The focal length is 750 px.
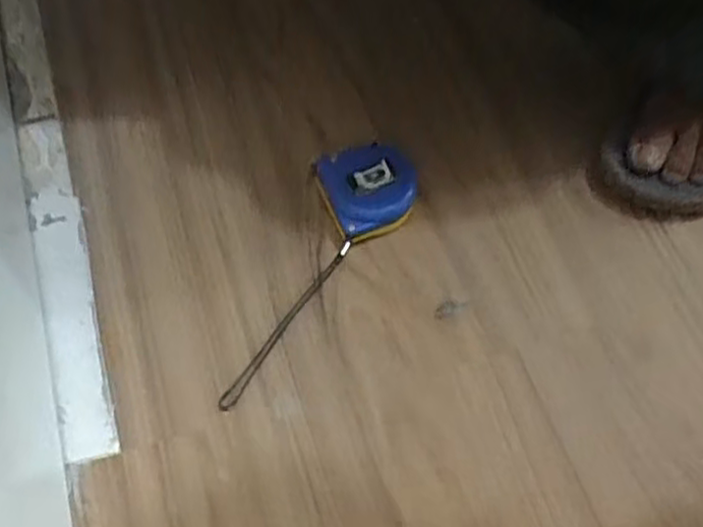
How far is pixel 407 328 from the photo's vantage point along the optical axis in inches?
20.36

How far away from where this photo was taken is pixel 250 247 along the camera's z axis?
1.739 feet

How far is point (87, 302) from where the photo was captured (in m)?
0.519

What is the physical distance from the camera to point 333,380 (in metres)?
0.499

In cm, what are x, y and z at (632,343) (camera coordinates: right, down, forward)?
(19.9, 5.7, 53.7)

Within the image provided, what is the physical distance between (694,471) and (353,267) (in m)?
0.259

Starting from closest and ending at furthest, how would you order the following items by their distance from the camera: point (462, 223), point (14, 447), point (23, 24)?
point (14, 447) → point (462, 223) → point (23, 24)

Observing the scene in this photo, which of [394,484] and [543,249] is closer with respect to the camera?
[394,484]

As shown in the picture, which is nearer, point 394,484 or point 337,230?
point 394,484

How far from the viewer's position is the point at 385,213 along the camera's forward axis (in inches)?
21.14

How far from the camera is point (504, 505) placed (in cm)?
48.2

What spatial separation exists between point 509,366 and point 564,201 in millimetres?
140

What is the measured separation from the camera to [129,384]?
494 millimetres

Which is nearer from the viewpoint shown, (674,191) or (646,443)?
(646,443)

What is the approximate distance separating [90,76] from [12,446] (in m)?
0.442

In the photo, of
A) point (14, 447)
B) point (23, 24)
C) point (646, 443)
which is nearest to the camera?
point (14, 447)

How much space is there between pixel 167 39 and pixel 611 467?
51.1 cm

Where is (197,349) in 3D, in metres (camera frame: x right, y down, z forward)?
(-0.104, 0.058, 0.501)

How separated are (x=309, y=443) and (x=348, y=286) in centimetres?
11.1

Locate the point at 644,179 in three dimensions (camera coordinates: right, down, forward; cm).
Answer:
(22.1, -6.4, 57.4)

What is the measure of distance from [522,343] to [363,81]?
288 mm

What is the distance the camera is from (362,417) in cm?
49.3

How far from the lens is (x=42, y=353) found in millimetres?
495
